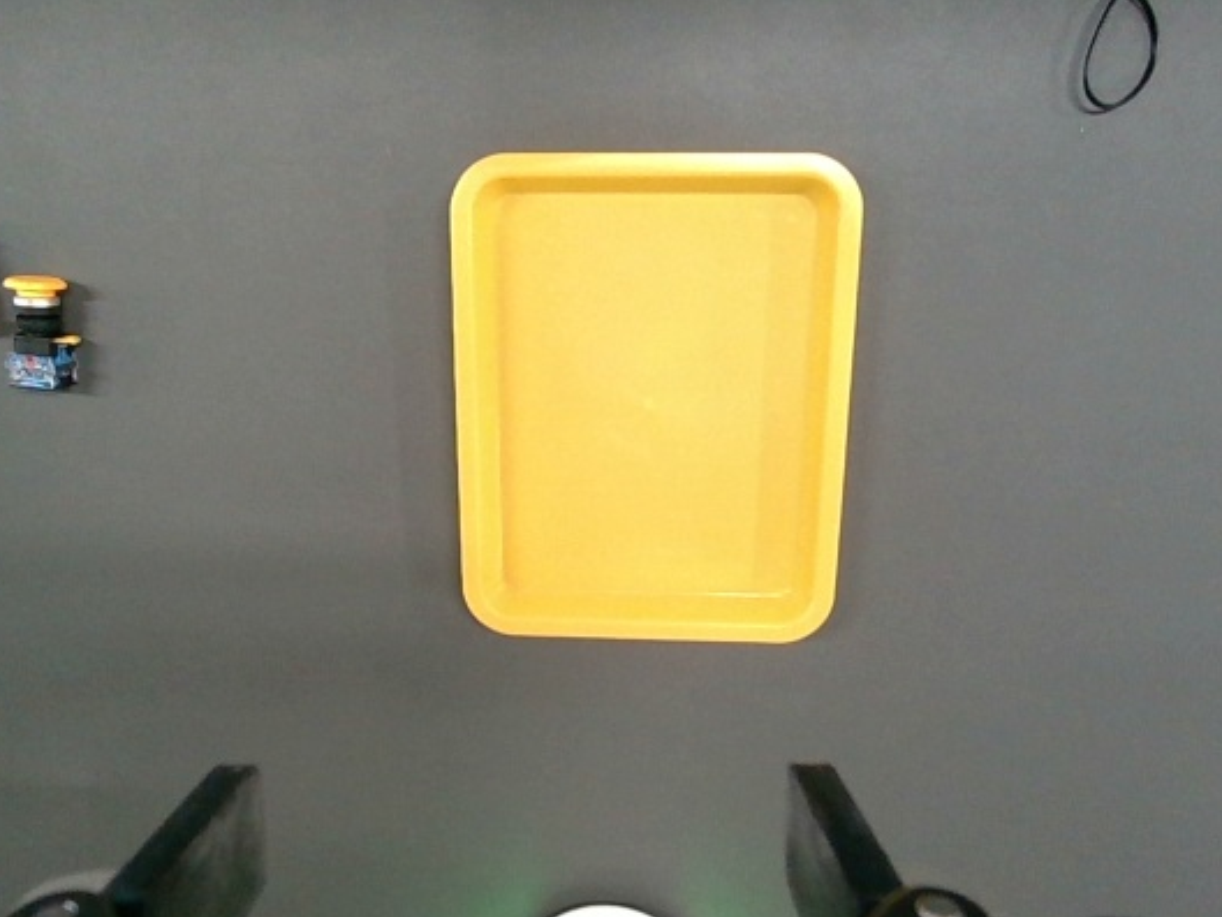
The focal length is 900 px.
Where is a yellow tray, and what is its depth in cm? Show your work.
Pixel: (656, 304)
Endpoints: (656, 153), (656, 637)
Span in pixels = 637 - 153 = 484 px
Physical span ≈ 33.4 cm
Distance = focal length · physical span / span in pixels = 900 · 33.4 / 484 = 62.1 cm
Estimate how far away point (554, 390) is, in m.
0.636
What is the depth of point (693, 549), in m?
0.658
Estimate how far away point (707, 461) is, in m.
0.641
